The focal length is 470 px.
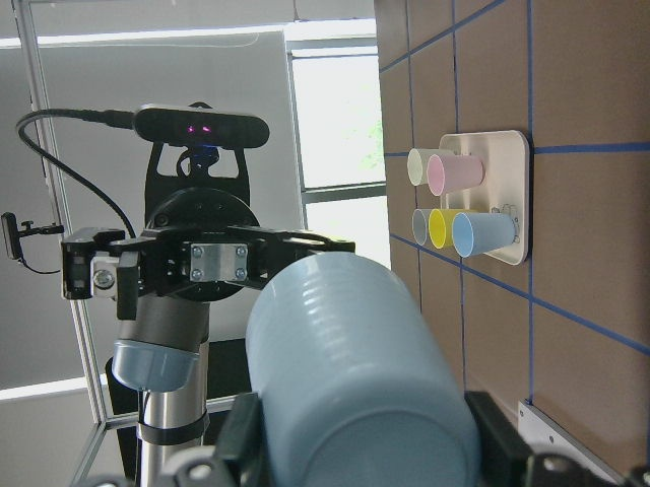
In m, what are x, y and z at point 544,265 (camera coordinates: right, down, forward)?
(0.330, 0.038, 0.724)

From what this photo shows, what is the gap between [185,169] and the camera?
1.179 feet

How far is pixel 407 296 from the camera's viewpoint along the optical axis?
0.171m

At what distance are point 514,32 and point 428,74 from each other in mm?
338

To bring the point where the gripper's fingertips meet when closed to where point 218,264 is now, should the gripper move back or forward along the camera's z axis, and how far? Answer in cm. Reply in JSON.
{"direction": "forward", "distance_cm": 8.8}

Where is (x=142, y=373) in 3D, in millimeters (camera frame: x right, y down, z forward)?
(-169, 120, 420)

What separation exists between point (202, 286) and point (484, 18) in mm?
738

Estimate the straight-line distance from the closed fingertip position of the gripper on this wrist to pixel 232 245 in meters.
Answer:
0.123

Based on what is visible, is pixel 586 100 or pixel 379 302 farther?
pixel 586 100

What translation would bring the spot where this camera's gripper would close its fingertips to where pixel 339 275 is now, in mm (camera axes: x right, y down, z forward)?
(-8, -48, 5)

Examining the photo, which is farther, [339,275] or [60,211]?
[60,211]

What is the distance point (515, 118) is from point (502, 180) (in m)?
0.107

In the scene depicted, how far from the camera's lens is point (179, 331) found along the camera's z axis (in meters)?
0.423

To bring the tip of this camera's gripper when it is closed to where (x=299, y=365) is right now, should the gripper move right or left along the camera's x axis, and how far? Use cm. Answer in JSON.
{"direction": "left", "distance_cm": 1.9}

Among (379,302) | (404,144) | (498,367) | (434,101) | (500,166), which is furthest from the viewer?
(404,144)

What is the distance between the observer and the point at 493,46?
0.789 m

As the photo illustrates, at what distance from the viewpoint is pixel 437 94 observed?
40.18 inches

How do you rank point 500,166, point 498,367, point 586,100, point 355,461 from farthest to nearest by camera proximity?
point 498,367, point 500,166, point 586,100, point 355,461

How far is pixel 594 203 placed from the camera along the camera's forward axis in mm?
607

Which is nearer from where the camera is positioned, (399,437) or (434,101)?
(399,437)

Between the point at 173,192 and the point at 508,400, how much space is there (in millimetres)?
794

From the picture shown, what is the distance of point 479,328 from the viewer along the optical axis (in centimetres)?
96.0

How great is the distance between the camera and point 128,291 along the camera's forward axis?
0.214 metres

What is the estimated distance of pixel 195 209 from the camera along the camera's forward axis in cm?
29.2

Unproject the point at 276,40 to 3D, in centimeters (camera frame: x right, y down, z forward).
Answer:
(-25.8, -95.4, 223.1)

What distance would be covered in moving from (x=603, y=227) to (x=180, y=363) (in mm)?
529

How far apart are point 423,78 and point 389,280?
1.006 m
